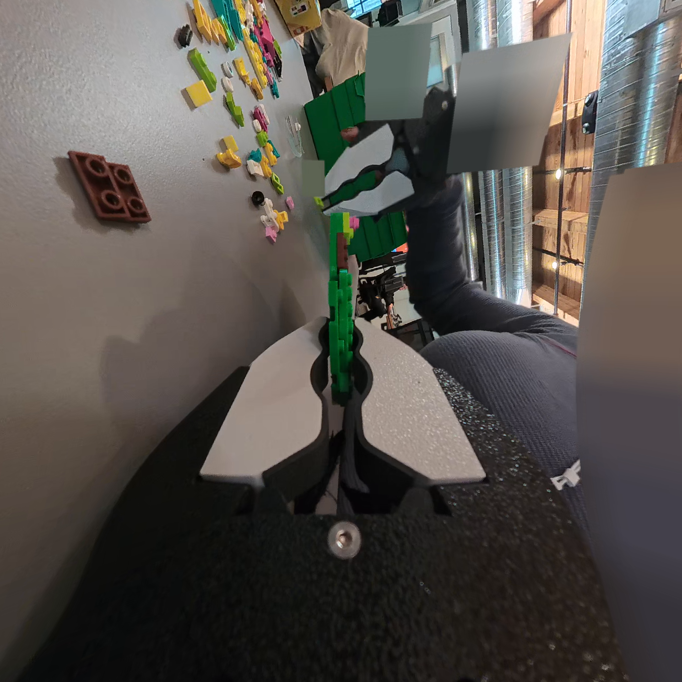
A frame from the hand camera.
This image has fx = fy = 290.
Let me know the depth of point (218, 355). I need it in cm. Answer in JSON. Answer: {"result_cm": 11.6}
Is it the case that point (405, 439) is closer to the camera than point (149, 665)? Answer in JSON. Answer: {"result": false}
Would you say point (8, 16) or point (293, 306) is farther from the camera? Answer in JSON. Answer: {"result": "point (293, 306)"}
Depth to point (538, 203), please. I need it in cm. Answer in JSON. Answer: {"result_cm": 448.1}
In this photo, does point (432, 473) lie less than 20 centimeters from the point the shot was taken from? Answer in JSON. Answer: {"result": true}
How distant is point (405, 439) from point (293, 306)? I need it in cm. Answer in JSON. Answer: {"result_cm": 16.3}
